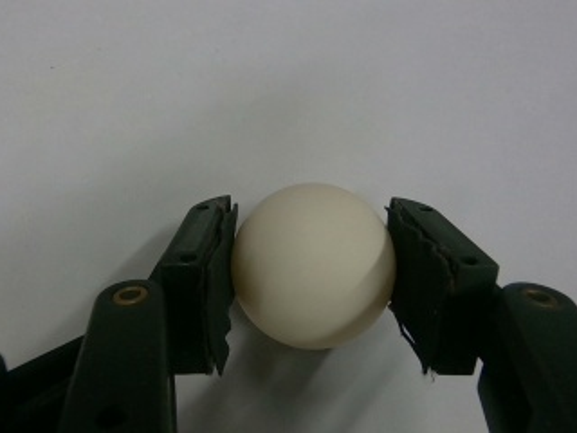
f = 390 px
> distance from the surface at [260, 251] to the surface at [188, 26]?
11.2 cm
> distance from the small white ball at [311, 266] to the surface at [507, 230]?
9.2 cm
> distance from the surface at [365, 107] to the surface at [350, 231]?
8.4 cm
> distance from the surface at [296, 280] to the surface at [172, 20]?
12.4 cm
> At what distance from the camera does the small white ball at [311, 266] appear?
7.1 cm
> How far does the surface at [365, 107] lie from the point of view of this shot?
14.4 cm
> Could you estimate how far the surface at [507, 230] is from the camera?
13.3 cm
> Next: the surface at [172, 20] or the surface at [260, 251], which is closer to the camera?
the surface at [260, 251]
